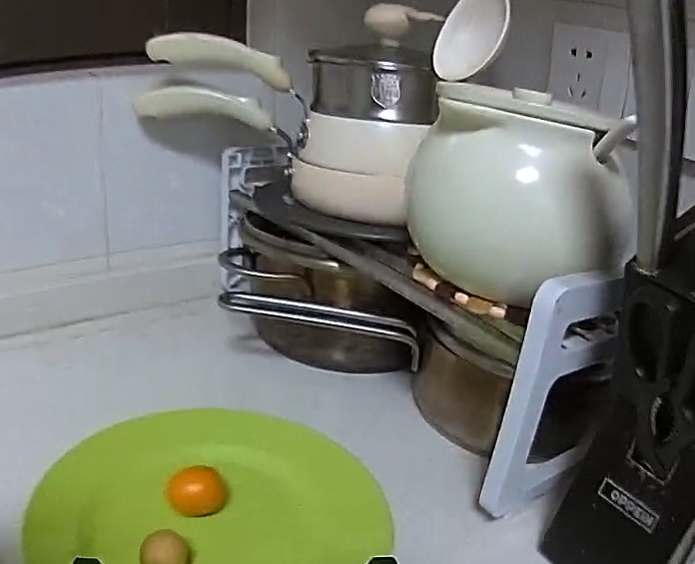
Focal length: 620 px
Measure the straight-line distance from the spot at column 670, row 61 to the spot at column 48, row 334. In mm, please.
I get 561 millimeters.

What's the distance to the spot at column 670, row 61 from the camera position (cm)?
The spot at column 670, row 61 sits about 22.1 centimeters away.

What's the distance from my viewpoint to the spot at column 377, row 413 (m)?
Approximately 0.492 meters.

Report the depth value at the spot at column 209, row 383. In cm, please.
50.7 centimeters or so.

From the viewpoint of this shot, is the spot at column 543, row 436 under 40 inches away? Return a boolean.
true

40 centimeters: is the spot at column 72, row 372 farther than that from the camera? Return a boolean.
true

